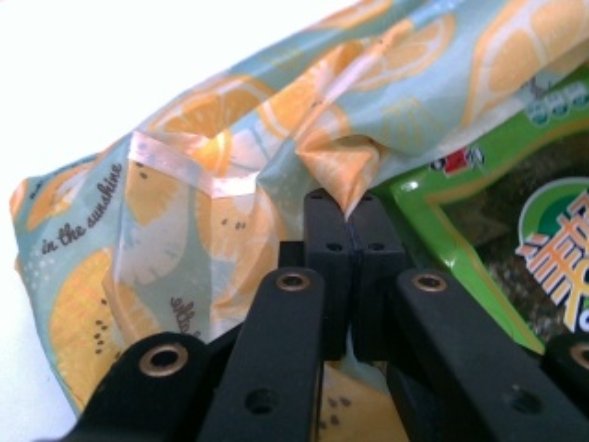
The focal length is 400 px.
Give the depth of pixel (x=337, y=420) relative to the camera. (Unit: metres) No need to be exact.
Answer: 0.08 metres
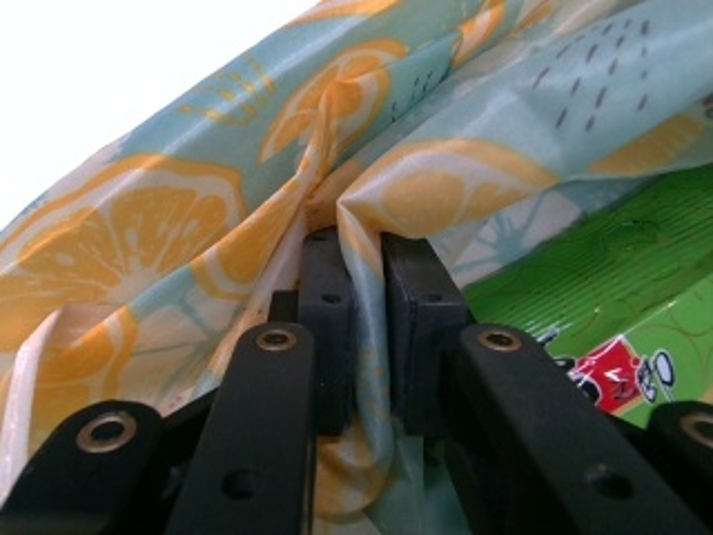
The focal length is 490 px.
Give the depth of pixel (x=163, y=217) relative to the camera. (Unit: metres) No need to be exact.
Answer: 0.08 metres
